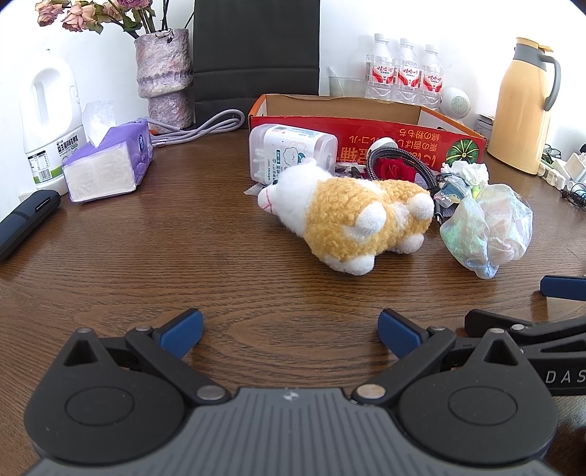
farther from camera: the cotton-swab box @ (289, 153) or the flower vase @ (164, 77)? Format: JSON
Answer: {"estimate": "flower vase"}
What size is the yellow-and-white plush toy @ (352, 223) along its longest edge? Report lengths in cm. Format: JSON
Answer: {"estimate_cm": 13.0}
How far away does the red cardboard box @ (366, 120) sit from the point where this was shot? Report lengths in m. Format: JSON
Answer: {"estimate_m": 0.279}
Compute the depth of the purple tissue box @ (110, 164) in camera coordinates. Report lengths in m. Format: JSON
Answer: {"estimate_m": 0.258}
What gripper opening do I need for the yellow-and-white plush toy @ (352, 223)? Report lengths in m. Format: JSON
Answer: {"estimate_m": 0.059}
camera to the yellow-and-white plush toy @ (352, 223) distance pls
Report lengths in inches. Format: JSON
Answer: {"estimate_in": 6.1}
